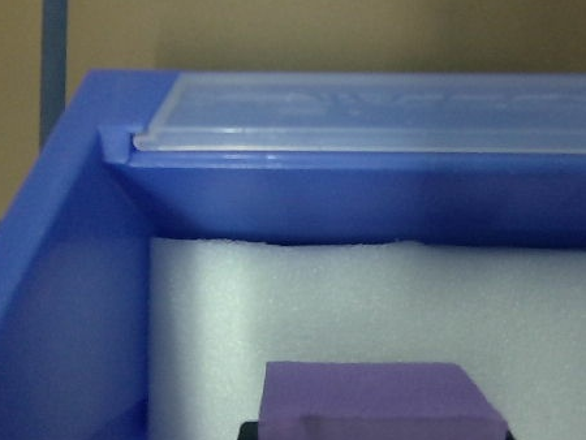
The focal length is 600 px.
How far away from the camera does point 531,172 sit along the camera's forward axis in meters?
0.175

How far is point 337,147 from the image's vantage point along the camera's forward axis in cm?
18.2

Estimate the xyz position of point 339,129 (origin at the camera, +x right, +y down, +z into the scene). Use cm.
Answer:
(1.5, -2.8, 18.9)

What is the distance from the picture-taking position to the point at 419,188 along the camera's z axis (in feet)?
0.607

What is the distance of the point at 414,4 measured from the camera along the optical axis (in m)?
0.245

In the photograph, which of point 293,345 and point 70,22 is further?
point 70,22

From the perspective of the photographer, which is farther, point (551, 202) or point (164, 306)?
point (164, 306)

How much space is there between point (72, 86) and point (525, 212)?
0.188m

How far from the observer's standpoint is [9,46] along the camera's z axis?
26.3cm

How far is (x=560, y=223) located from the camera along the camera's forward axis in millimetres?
198

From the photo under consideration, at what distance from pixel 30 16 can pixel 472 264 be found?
20.8 cm

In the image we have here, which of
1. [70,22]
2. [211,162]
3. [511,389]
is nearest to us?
[211,162]

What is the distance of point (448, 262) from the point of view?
0.696ft

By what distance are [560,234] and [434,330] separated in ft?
0.181

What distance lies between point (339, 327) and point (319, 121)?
73mm

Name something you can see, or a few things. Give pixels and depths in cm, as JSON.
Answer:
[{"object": "white foam", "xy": [425, 302], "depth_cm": 21.2}]

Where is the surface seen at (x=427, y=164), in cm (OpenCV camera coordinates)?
(4.0, -1.6, 17.7)

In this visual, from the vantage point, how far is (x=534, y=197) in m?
0.185
